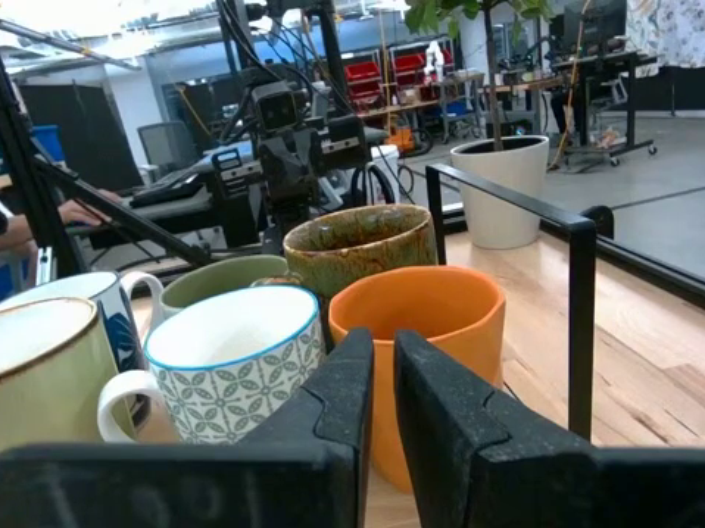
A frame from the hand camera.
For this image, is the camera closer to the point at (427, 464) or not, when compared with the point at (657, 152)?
Yes.

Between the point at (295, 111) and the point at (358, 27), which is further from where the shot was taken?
That's the point at (358, 27).

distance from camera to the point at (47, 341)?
I'd say 24 centimetres.

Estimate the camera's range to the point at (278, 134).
Maybe 57 centimetres.

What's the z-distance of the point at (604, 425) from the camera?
It's 33 centimetres away.

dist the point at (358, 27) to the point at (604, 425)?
roughly 587 centimetres

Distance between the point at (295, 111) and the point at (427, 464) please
Roughly 54 centimetres.

